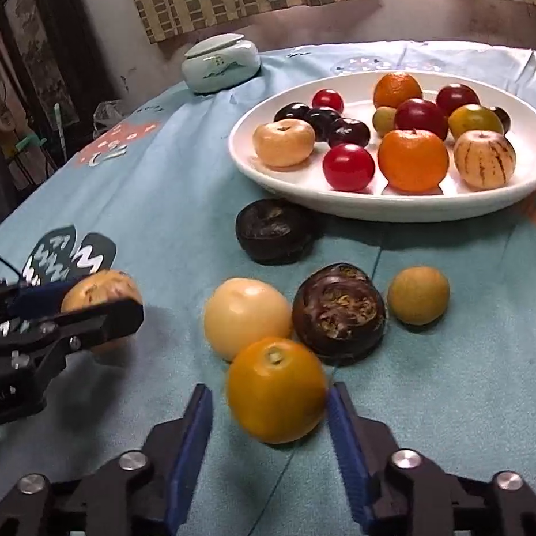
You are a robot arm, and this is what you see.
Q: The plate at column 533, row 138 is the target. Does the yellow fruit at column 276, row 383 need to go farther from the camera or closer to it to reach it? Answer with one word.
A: farther
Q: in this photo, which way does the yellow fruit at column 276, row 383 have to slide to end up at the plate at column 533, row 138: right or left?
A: right
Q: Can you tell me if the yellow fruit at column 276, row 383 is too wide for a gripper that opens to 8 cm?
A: no
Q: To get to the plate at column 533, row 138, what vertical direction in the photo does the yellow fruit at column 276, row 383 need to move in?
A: up
